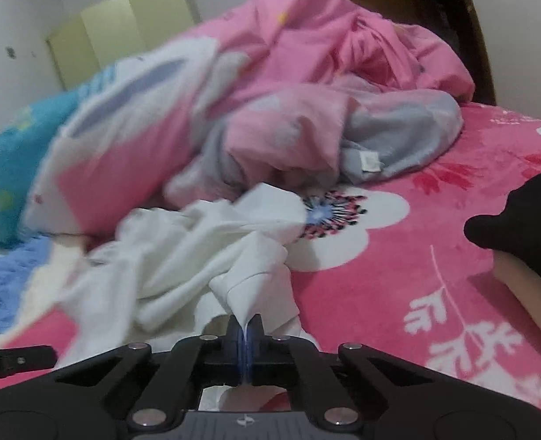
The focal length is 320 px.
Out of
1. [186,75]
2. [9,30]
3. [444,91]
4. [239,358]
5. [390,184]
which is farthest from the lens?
[9,30]

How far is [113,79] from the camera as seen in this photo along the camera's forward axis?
2.028 ft

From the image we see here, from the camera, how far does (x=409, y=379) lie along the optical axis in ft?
0.228

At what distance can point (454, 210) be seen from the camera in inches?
12.83

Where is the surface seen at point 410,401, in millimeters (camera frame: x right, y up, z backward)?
(30, -37, -57)

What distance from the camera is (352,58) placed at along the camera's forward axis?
0.694m

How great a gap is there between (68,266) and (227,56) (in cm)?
48.2

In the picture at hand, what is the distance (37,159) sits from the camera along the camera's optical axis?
0.540 m

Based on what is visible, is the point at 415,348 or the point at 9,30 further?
the point at 9,30

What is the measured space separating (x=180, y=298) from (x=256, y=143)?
0.889 feet

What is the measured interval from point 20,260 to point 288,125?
528 millimetres

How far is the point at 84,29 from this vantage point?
160.1 centimetres

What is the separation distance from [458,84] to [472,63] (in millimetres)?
1528

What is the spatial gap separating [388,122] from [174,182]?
0.361m

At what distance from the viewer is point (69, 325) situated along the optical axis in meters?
0.357

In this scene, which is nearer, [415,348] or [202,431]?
[202,431]

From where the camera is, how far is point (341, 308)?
9.81 inches

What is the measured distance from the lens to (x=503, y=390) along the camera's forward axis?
0.421 ft

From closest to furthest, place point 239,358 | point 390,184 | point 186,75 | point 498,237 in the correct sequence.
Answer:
point 239,358 < point 498,237 < point 390,184 < point 186,75

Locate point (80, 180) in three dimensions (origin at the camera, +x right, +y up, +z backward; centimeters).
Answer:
(-32.9, 7.4, -50.1)

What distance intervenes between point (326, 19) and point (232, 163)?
61.2cm

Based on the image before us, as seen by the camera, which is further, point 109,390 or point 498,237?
point 498,237

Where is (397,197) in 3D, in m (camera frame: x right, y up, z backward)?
(0.162, 0.030, -0.396)
